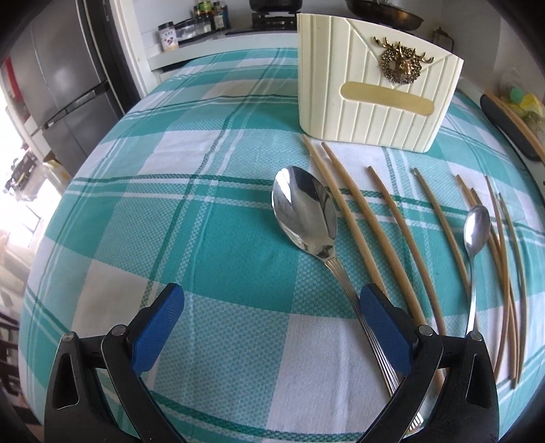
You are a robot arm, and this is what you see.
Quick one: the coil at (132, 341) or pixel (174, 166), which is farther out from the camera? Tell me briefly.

I don't see a coil.

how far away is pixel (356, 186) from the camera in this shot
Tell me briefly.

The scene depth at pixel (356, 186) is 0.154 m.

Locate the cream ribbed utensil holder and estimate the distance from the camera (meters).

(374, 92), 0.137 m

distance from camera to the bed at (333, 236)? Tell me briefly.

There isn't a bed in this view.

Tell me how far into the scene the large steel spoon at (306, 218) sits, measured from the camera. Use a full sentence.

From the lens, the large steel spoon at (306, 218) is about 0.131 m away.

